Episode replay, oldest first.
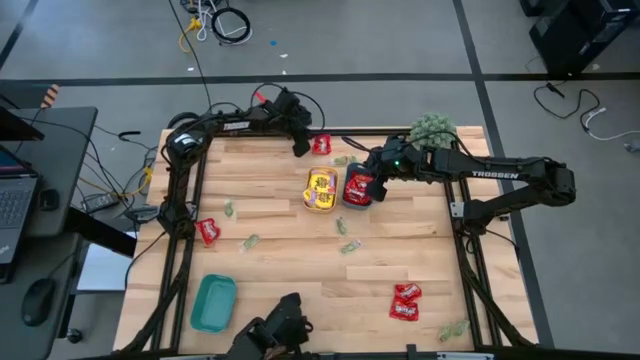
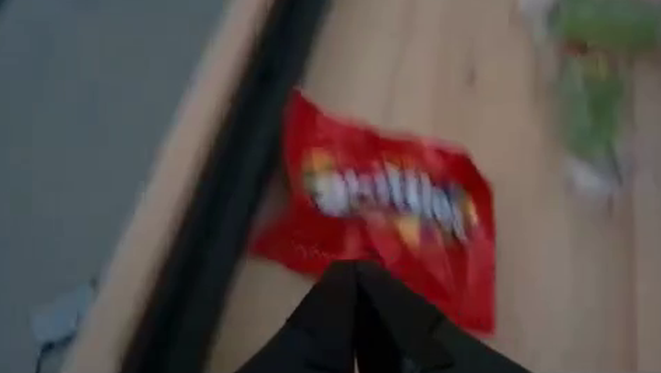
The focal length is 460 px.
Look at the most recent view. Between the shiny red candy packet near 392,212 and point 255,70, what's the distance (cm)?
6.8

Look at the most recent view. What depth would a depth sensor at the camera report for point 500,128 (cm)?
17.6

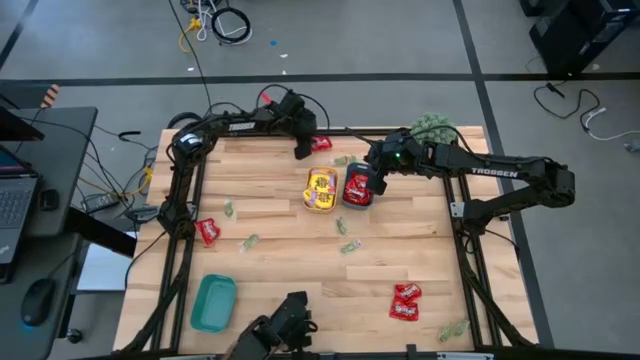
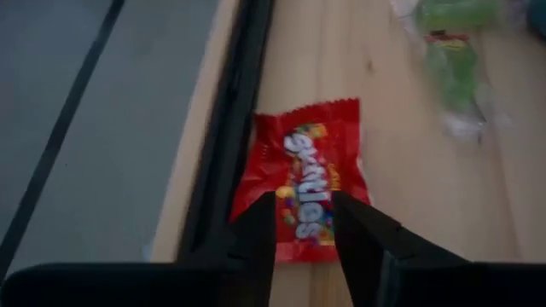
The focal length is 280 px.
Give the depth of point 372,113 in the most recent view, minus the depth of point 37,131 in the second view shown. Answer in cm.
-84.9

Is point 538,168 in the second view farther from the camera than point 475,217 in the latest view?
Yes

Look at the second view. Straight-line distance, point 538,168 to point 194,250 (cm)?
12.5

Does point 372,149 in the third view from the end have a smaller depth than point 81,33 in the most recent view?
Yes

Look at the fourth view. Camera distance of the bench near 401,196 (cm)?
13.5

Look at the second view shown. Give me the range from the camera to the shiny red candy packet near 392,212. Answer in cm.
14.3

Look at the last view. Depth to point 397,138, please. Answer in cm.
14.6

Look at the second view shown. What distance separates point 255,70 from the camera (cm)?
15.8

